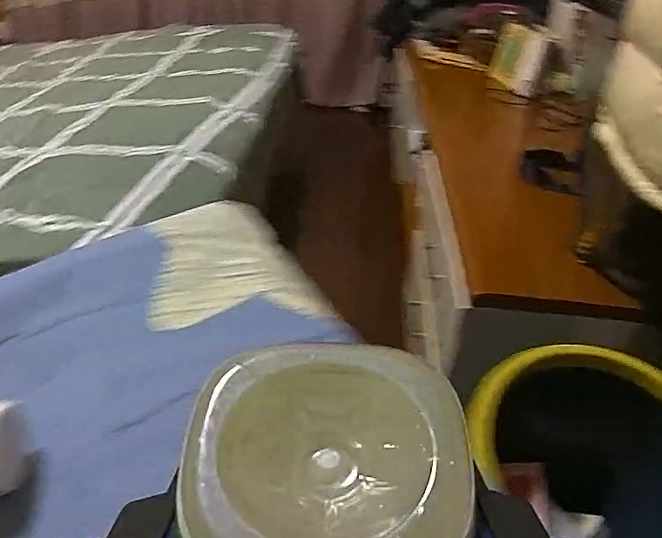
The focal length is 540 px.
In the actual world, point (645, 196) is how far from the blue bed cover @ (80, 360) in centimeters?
50.6
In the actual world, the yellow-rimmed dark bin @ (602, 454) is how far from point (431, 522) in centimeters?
46.2
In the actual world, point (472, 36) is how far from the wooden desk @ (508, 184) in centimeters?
98.8
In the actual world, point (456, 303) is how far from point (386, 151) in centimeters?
201.4
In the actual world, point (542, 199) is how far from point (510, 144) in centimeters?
27.0
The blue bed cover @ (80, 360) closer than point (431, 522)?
no
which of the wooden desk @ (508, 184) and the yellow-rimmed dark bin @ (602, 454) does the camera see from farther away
wooden desk
